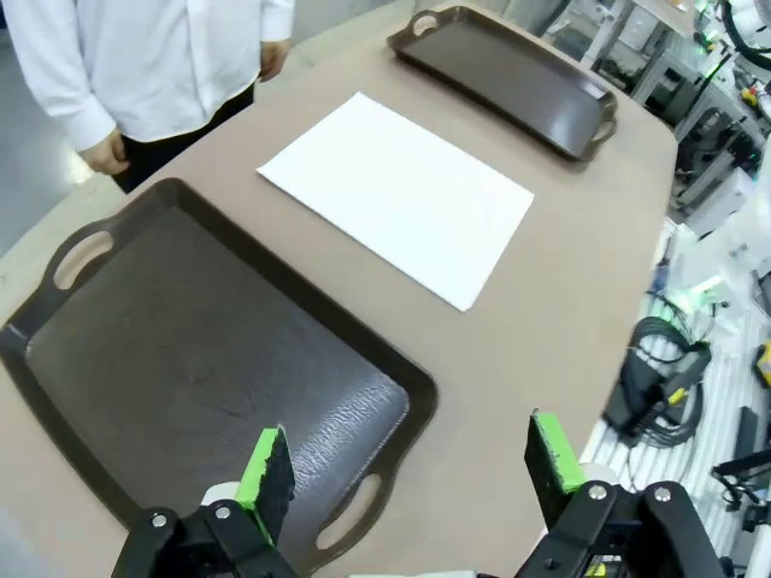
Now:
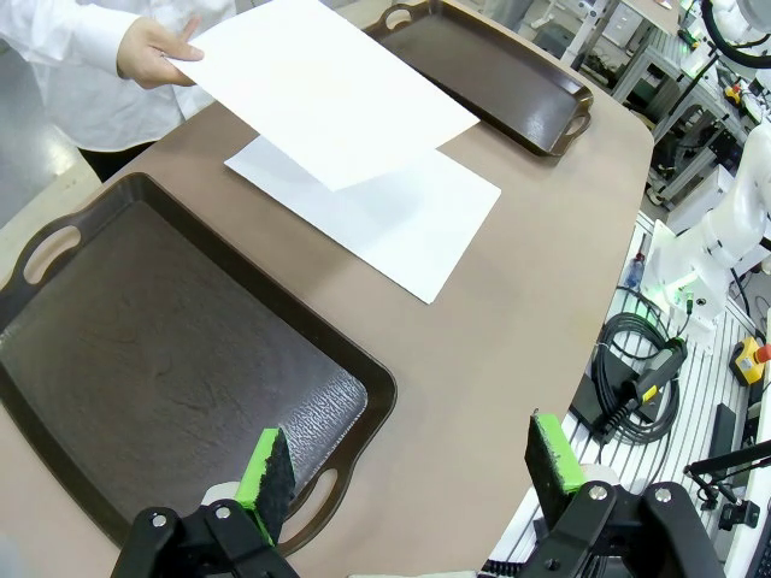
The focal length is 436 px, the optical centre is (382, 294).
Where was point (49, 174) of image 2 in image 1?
[70, 183]
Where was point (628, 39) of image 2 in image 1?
[643, 42]
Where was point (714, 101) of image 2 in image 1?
[732, 104]
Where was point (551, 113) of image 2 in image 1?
[578, 119]
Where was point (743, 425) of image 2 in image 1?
[766, 427]
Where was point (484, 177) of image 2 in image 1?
[518, 183]
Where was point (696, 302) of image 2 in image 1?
[720, 305]
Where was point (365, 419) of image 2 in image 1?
[407, 424]
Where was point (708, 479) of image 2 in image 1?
[733, 480]
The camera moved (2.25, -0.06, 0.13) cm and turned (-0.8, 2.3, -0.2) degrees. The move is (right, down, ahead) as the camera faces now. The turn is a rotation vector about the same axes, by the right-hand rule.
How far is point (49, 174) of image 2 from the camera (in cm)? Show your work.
Match in image 1: (70, 183)
Lens distortion: too large to triangulate
Depth ≈ 132.9 cm
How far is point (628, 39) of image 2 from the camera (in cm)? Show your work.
Match in image 1: (643, 42)
Lens distortion: too large to triangulate
Depth ≈ 273.7 cm
